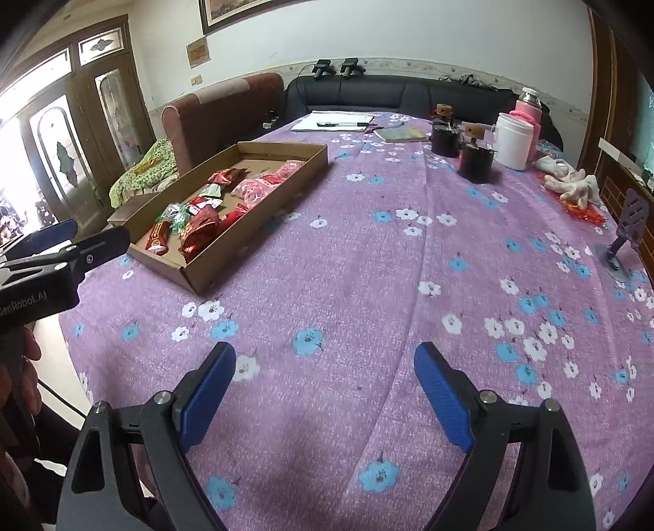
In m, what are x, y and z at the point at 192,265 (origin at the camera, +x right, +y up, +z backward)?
(-0.119, 0.008, -0.202)

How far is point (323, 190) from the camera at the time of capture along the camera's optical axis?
1.102 feet

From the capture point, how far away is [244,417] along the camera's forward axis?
5.69 inches

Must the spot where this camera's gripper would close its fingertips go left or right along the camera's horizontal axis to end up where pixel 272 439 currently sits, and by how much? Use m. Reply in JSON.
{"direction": "left", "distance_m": 0.036}

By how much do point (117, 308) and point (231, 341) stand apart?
0.167 metres

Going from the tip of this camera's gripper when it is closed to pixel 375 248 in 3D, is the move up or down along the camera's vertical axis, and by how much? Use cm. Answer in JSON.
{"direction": "up", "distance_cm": 6.3}

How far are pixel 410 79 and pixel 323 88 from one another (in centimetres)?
56.7

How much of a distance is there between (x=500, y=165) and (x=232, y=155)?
549mm

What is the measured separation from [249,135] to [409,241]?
1.516 metres

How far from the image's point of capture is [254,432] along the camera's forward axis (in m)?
0.137

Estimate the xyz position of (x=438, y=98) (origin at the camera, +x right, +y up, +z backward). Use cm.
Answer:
(65.5, 102.7, -108.3)

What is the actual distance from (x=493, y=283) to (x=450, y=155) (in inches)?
12.68

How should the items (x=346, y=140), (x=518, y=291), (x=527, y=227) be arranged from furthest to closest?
(x=346, y=140) → (x=527, y=227) → (x=518, y=291)

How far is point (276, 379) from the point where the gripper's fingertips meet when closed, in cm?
6.3

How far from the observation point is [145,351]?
177mm

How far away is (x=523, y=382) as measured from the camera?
0.136 meters

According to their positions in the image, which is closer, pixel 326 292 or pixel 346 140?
pixel 326 292

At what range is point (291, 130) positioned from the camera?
572 mm

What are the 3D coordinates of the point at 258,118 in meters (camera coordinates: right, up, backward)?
(-0.469, 1.088, -1.455)

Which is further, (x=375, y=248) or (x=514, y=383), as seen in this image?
(x=375, y=248)

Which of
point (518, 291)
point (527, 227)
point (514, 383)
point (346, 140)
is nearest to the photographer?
point (514, 383)

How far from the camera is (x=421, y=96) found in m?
1.112

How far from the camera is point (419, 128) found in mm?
528

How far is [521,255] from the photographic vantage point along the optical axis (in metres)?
0.224

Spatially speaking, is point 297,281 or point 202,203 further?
point 202,203

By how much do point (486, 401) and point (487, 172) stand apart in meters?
0.381

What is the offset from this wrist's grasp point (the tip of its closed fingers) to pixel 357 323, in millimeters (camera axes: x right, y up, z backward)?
(23, -1, -63)
